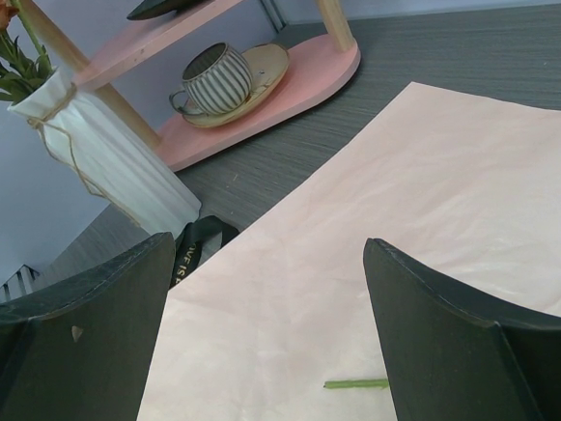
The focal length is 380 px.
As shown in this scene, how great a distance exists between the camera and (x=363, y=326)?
0.312m

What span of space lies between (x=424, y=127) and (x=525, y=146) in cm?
10.3

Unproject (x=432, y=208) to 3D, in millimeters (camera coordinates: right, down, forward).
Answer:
(139, -2, 348)

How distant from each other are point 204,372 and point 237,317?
0.186 ft

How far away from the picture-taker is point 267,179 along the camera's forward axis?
1.618ft

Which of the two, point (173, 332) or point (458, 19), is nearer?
point (173, 332)

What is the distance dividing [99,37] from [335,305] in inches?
24.13

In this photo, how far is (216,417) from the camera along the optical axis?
1.026ft

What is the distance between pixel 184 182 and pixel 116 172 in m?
0.169

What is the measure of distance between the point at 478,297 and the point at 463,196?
28.1cm

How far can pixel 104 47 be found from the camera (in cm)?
56.4

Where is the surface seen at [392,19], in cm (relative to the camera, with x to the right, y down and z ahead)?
(17.8, -30.3, 59.4)

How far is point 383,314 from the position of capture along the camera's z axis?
0.126 meters

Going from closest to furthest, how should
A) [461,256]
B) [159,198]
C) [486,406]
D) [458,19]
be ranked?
[486,406], [461,256], [159,198], [458,19]

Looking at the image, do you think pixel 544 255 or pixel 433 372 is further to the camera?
pixel 544 255

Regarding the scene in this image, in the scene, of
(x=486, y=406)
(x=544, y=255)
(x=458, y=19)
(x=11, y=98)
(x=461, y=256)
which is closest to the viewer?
(x=486, y=406)

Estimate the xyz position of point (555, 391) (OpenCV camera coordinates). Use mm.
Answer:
(40, 26, 56)

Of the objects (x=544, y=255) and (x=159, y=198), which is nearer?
(x=544, y=255)

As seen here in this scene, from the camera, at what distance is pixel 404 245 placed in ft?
1.114

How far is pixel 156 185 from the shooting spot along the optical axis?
45.8 cm

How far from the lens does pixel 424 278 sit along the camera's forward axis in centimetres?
10.0

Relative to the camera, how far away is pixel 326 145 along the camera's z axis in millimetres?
477

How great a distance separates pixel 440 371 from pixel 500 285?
9.23 inches
